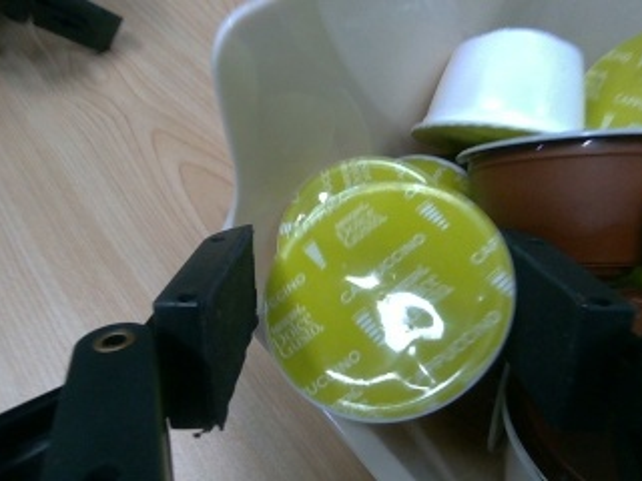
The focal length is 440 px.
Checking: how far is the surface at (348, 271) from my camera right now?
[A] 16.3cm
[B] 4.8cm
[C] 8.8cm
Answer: [C]
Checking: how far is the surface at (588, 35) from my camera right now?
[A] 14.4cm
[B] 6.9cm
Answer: [A]
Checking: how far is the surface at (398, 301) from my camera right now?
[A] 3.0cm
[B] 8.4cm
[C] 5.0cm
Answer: [B]
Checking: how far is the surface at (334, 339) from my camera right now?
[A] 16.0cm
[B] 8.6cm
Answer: [B]
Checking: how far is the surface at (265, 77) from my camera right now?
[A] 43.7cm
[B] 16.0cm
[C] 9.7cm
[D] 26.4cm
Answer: [C]
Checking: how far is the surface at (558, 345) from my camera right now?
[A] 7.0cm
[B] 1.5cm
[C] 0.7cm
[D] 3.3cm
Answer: [A]
